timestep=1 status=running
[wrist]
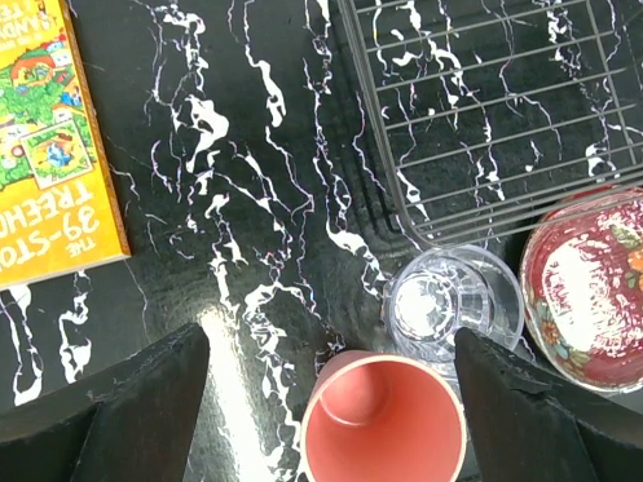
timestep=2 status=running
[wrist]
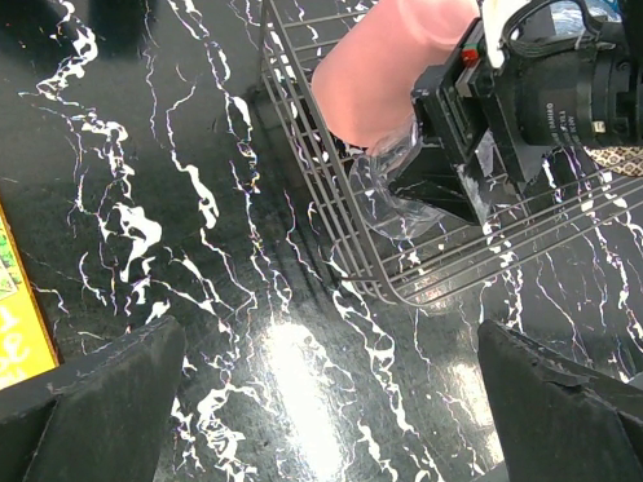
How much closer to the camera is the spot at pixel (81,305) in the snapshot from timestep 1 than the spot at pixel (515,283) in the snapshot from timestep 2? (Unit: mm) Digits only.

96

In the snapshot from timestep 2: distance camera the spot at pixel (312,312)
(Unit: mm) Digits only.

404

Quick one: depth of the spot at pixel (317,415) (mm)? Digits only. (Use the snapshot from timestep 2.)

387

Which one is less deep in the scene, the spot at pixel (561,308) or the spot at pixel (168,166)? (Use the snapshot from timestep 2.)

spot at pixel (168,166)

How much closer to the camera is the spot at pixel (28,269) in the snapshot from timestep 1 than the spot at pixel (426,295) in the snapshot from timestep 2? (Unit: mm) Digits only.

87

